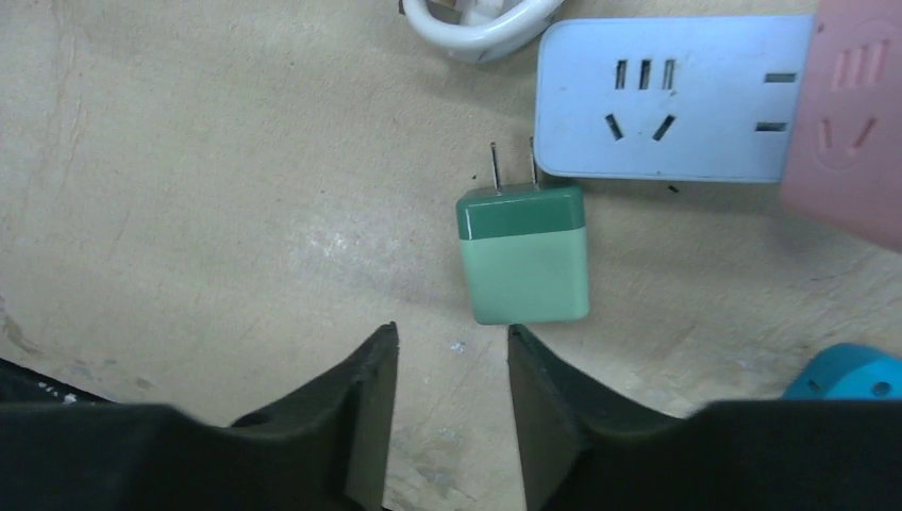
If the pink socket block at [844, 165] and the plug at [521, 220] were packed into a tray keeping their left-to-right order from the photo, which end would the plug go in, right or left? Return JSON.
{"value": "left"}
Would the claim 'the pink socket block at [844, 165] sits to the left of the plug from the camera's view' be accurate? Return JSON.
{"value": "no"}
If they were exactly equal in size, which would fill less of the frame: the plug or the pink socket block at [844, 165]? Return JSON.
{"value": "the plug"}
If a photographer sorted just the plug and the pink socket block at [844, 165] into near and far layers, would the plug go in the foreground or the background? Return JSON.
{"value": "the background"}
